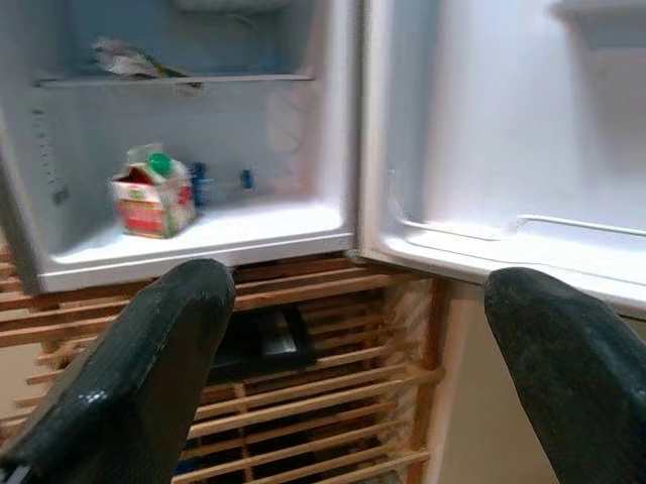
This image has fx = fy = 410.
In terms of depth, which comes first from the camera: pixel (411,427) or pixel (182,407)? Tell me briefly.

Should be pixel (182,407).

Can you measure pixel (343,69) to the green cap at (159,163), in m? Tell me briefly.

About 0.255 m apart.

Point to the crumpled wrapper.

(126,62)

